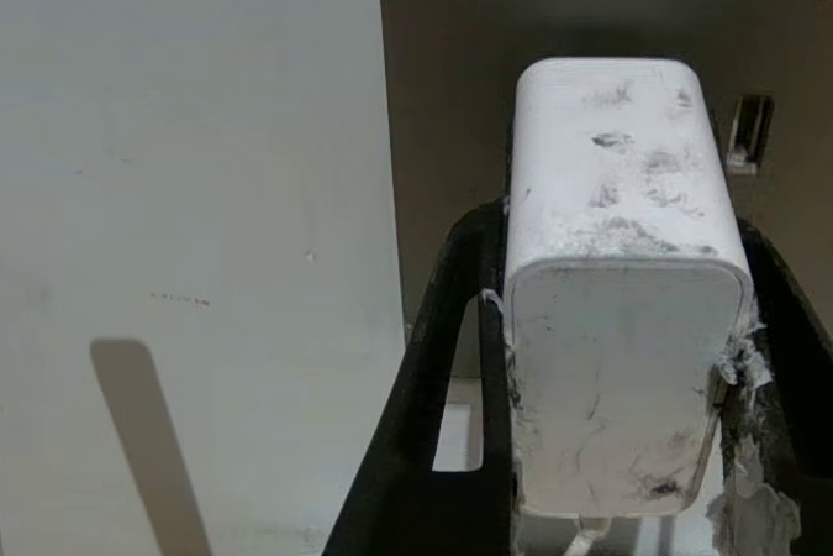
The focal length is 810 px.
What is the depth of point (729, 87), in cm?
13.4
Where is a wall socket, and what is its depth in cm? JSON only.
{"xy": [832, 134], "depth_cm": 13.8}
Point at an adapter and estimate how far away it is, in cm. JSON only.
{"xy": [618, 307], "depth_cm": 9.8}
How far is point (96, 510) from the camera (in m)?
0.194
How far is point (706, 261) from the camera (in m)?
0.095
